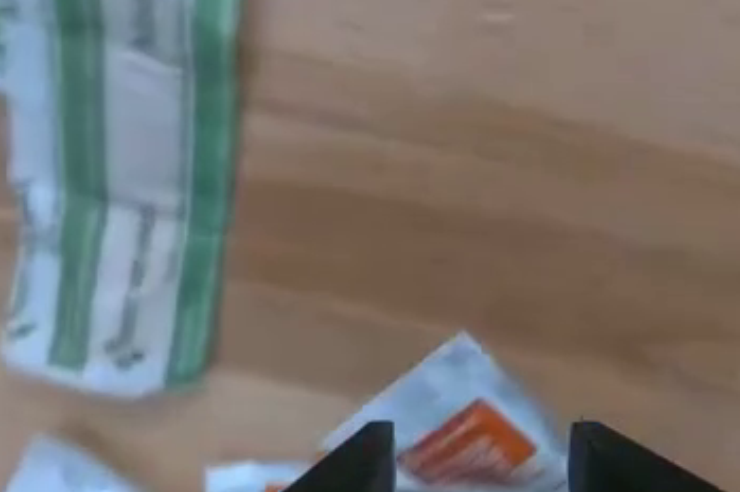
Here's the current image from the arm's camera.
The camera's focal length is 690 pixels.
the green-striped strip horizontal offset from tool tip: 5.9 centimetres to the left
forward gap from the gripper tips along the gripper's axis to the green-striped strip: 1.3 centimetres
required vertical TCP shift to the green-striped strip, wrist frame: 4.0 centimetres up
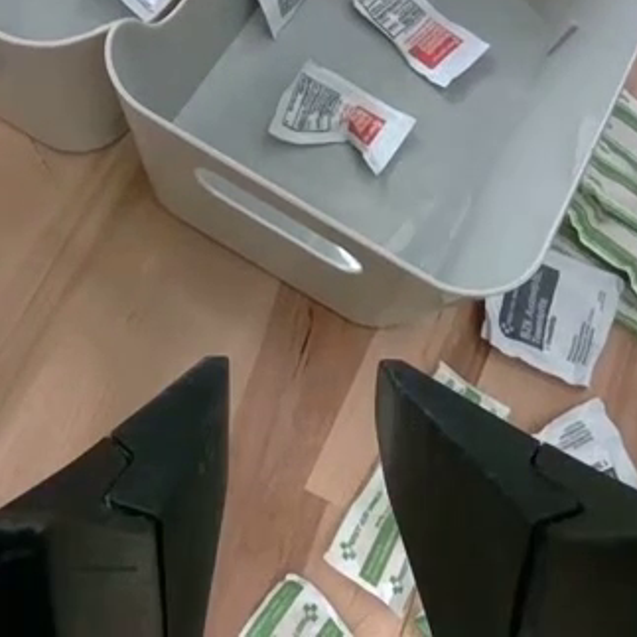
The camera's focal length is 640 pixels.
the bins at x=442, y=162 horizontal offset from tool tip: 7.1 centimetres to the right
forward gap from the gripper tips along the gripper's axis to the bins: 17.5 centimetres
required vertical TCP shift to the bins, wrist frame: 1.3 centimetres up
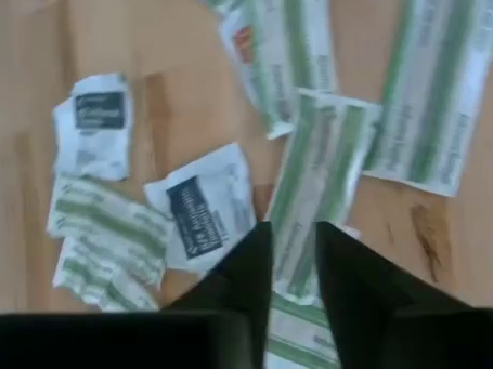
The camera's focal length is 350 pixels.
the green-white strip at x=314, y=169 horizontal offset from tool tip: 1.1 centimetres to the right
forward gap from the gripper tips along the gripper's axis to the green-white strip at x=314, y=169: 4.6 centimetres
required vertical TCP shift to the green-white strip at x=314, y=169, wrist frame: 0.4 centimetres up
